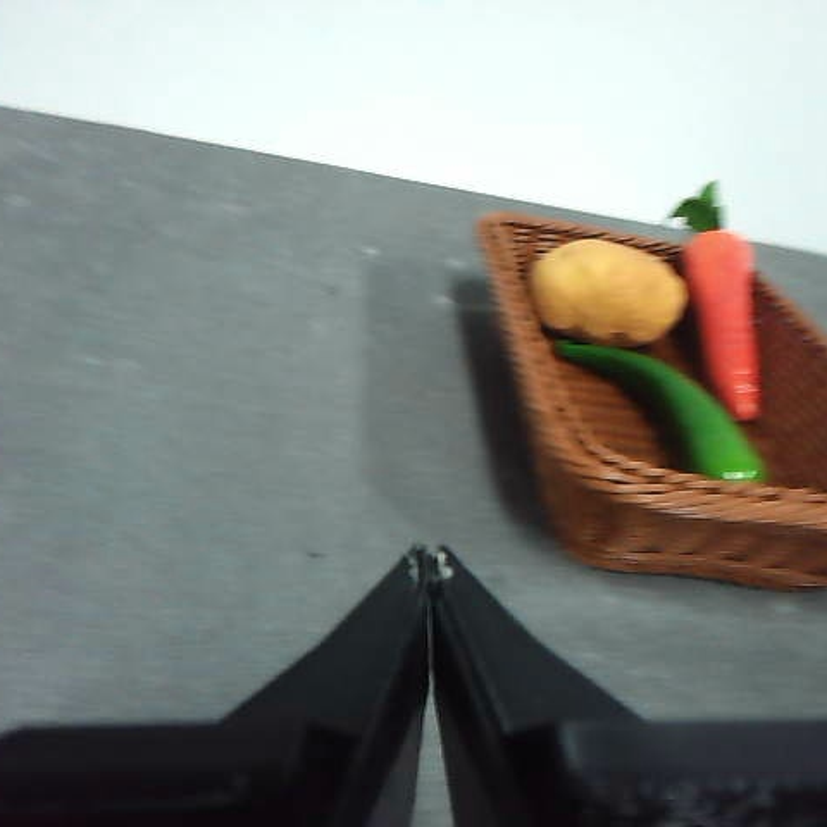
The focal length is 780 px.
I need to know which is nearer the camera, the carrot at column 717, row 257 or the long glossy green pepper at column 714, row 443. long glossy green pepper
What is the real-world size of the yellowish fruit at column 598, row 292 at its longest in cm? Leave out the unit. 9.3
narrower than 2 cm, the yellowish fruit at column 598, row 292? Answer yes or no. no
